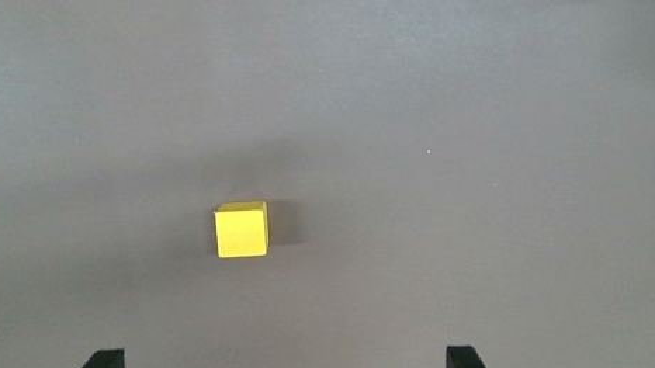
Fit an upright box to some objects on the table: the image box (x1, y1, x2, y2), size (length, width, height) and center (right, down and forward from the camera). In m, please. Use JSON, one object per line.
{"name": "yellow cube", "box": [215, 201, 268, 258], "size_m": [0.054, 0.051, 0.050], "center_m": [-0.088, 0.046, 0.587]}

